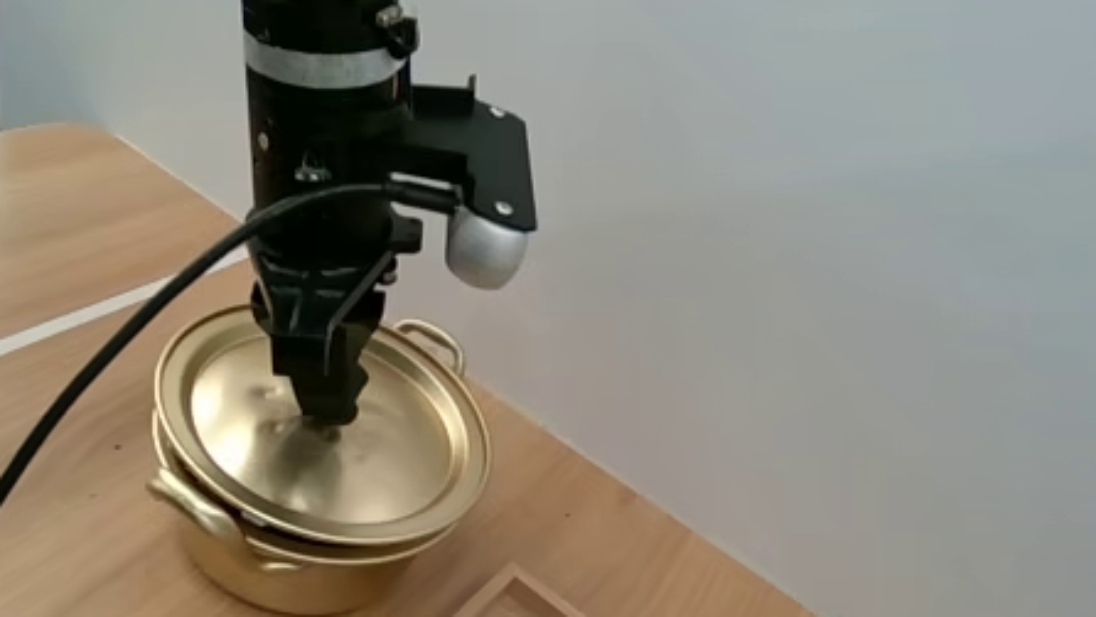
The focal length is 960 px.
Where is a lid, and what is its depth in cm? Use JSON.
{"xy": [396, 475], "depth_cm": 47.9}
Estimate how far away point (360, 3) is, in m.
0.31
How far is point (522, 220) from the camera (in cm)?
33.9
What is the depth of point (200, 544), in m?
0.46
